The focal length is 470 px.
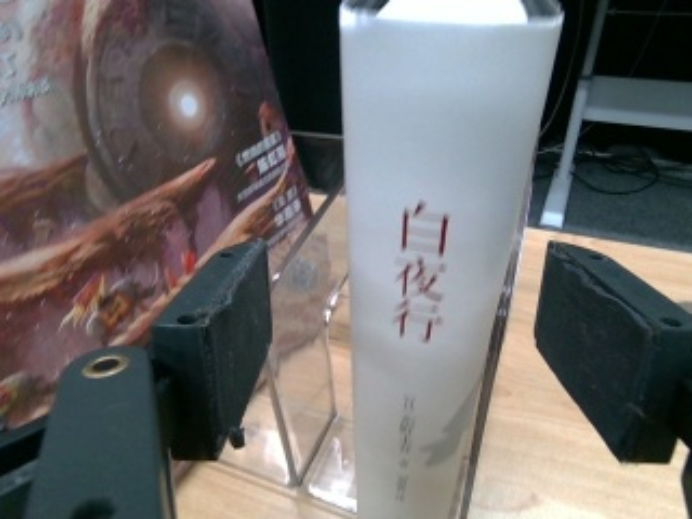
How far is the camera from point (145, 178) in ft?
0.656

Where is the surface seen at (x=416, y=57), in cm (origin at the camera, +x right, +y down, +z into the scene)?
(1.2, -3.4, 7.8)

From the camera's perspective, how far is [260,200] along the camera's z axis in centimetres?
25.8

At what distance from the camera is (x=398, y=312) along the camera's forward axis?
10.9 centimetres

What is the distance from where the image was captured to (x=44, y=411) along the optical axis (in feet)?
0.587

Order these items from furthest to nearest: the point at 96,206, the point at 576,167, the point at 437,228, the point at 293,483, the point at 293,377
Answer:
the point at 576,167 → the point at 293,483 → the point at 293,377 → the point at 96,206 → the point at 437,228

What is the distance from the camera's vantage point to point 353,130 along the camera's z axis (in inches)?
3.63

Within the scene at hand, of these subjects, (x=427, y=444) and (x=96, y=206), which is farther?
(x=96, y=206)

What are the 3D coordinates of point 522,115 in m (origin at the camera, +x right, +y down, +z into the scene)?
(0.032, -0.026, 0.084)

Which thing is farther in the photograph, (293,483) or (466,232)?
(293,483)

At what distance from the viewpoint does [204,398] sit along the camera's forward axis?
0.235ft

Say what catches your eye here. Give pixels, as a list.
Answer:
- clear acrylic bookend (303, 357)

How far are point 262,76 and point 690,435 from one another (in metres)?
0.242

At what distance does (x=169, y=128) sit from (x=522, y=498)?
237 mm

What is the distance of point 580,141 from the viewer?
1917 mm

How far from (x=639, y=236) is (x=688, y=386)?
162.3 centimetres

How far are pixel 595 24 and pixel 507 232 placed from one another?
5.358 feet

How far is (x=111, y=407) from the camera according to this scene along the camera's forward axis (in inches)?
2.31
